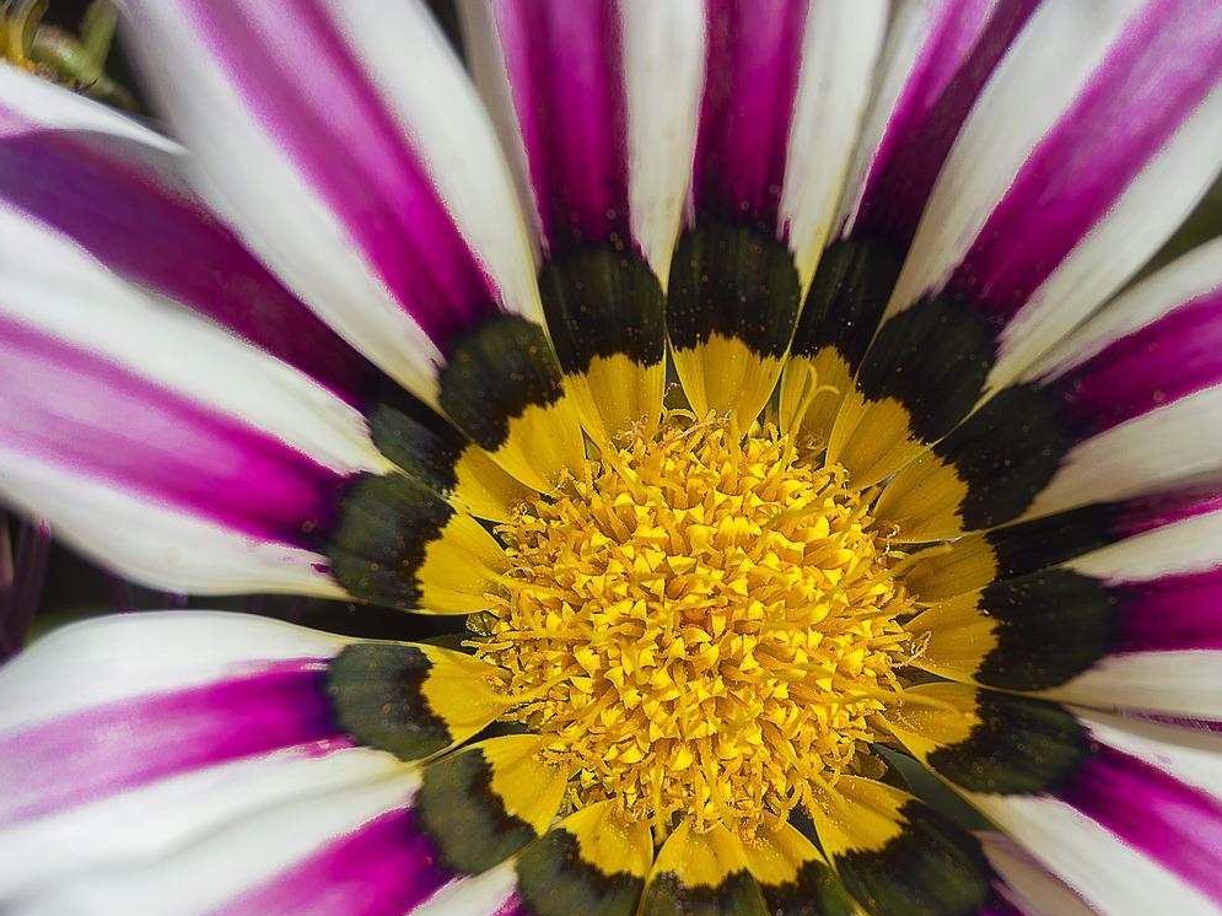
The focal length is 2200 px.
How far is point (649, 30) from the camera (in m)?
0.084
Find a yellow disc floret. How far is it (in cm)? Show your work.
Location: (699, 628)
Edge pixels: (482, 618), (903, 640)
Apparent size = sqrt((903 - 482)**2 + (640 - 618)**2) = 422 px
Real size ~ 1.9 cm
Distance from the camera = focal length * real size / apparent size = 2200 * 1.9 / 422 = 9.9 cm
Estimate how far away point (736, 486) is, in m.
0.101
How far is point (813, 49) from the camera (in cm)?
8.5
